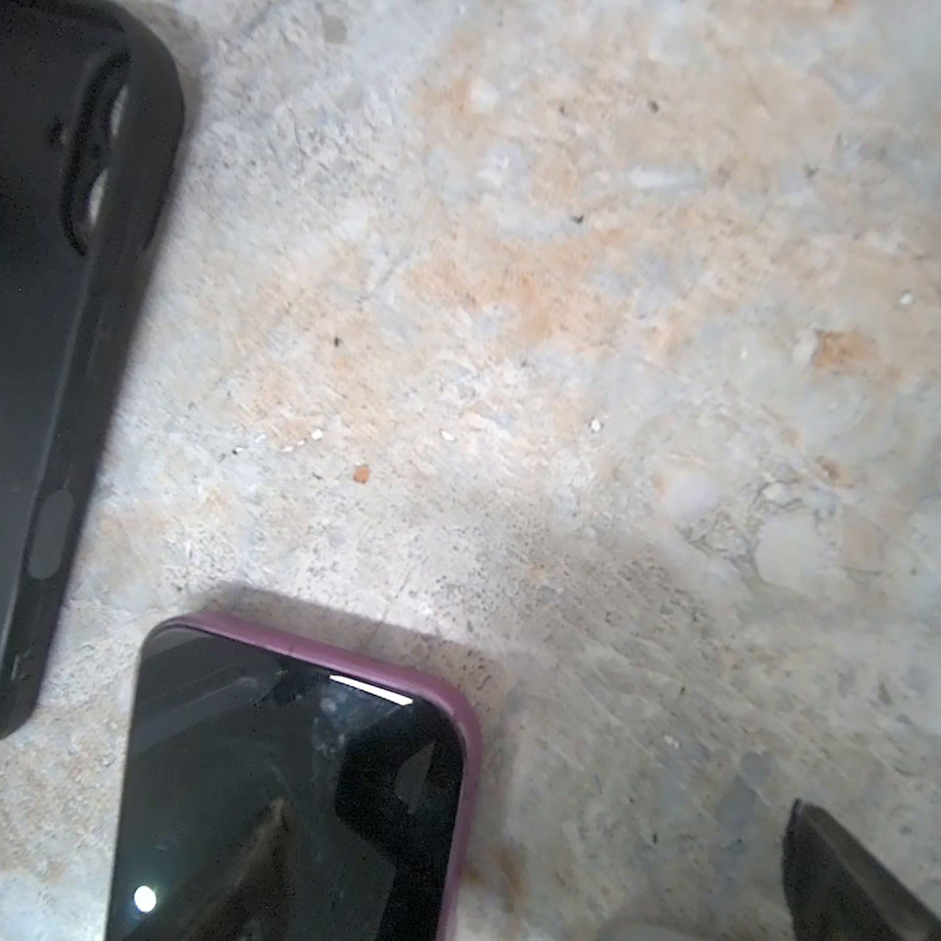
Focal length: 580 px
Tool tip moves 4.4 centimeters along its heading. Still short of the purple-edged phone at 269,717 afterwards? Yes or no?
no

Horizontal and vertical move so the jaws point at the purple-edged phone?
Shift it 4.7 centimeters left and 0.7 centimeters up.

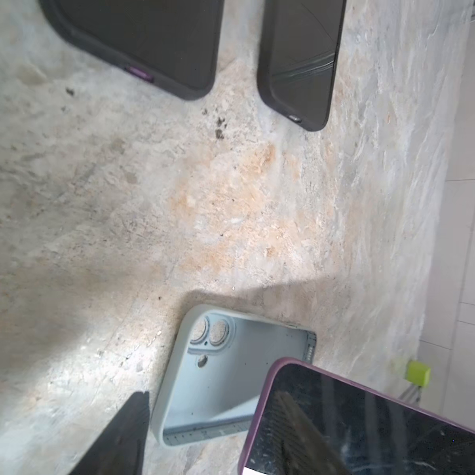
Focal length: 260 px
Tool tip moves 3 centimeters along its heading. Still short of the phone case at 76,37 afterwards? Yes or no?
yes

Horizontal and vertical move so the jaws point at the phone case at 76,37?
Shift it 4.7 centimeters left and 11.0 centimeters up.

